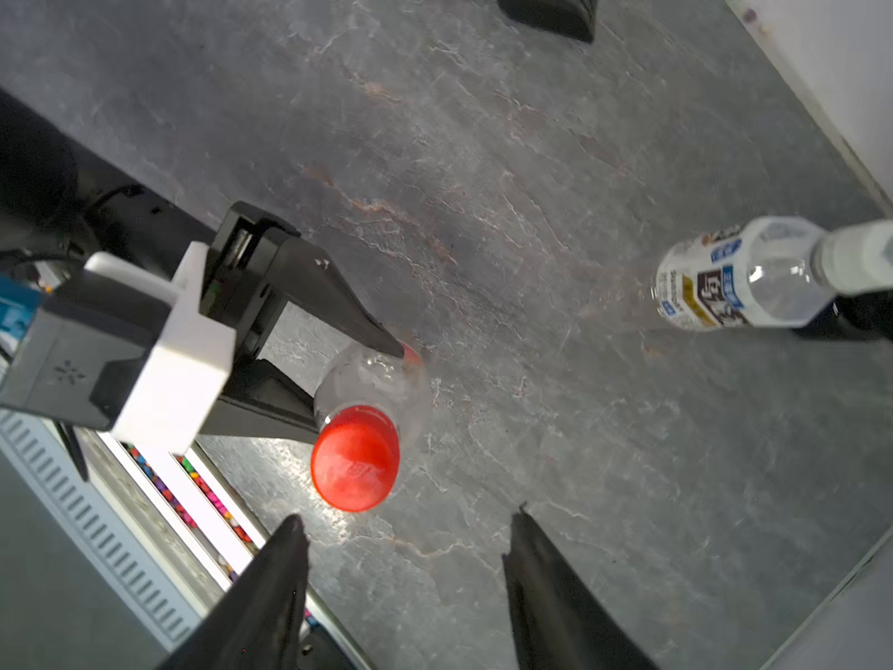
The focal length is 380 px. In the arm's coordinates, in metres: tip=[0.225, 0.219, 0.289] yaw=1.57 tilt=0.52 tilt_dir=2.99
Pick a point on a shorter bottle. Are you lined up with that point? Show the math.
Shorter bottle: at (736, 285)
Going straight down, the gripper lands at: (394, 463)
Gap right in the picture ≈ 0.202 m
Gap up in the picture ≈ 0.080 m
Picture right, in the arm's axes = (cos(yaw), sin(yaw)) = (cos(1.57), sin(1.57)) = (0.001, 1.000)
Picture up, in the arm's axes = (-sin(yaw), cos(yaw)) = (-1.000, 0.001)
Move = gap right × picture right + gap up × picture up = 0.202 × (0.001, 1.000) + 0.080 × (-1.000, 0.001) = (-0.080, 0.202) m
New position = tip + move = (0.225, 0.219) + (-0.080, 0.202) = (0.145, 0.421) m
Length of the move = √((-0.080)² + 0.202²) = 0.217 m
Lined up (within 0.02 m)? 0.217 ≥ 0.02, so no
